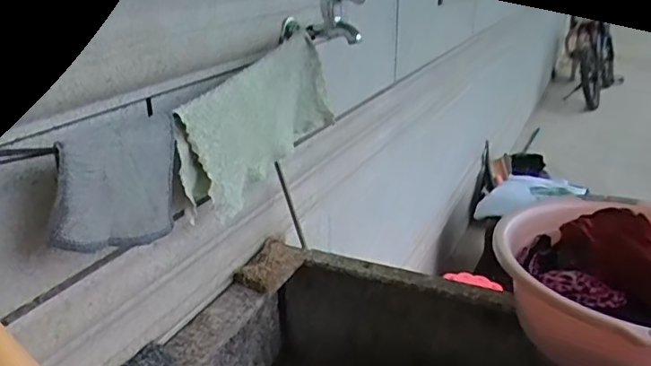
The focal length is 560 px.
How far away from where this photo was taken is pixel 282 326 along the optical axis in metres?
0.930

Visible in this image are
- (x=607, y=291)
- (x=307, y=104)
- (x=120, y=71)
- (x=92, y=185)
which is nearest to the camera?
(x=92, y=185)

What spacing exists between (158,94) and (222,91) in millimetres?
69

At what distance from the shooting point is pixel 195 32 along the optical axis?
602 millimetres

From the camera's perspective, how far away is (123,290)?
0.588 m

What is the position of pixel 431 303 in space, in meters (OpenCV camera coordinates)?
(0.149, 0.169, 0.779)

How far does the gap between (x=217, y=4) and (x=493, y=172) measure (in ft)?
6.131

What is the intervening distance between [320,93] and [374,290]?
29.5cm

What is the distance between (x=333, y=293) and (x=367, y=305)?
0.180ft

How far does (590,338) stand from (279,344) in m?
0.528

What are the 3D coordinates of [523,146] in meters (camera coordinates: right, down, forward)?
(0.971, -0.178, 2.737)

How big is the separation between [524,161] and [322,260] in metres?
1.724

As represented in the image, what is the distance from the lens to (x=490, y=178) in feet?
7.507

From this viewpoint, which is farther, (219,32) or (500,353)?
(500,353)

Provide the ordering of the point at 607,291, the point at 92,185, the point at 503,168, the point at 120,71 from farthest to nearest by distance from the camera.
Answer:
1. the point at 503,168
2. the point at 607,291
3. the point at 120,71
4. the point at 92,185

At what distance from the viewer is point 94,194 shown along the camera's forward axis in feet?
1.548

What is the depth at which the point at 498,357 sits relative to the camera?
2.556 ft

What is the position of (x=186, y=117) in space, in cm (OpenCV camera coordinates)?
(-14.0, -6.5, 56.1)

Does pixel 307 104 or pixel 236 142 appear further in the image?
pixel 307 104

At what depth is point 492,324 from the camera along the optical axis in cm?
75.3

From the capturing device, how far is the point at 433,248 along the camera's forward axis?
2.008 metres

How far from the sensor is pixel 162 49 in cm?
57.1

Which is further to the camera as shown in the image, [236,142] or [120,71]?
[236,142]
